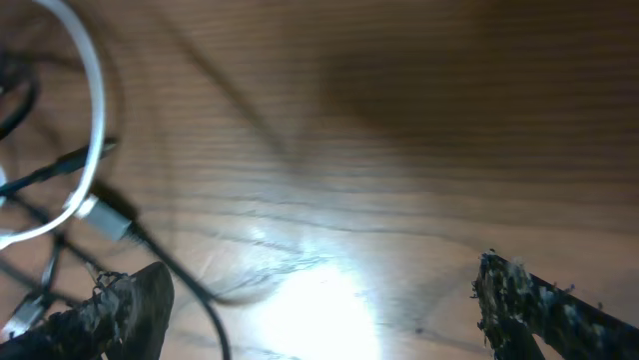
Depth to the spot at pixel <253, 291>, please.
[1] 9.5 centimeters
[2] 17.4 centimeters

[2] 17.4 centimeters

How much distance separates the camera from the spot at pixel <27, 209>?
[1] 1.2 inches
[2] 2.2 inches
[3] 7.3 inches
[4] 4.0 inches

[3] 7.3 inches

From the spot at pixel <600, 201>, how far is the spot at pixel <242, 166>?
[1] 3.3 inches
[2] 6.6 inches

[2] 6.6 inches

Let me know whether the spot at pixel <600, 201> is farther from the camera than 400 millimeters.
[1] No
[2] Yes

[1] No

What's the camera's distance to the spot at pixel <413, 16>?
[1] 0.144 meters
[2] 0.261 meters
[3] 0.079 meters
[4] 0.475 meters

[1] 0.144 meters

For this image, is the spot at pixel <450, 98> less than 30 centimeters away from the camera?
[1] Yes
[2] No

[1] Yes

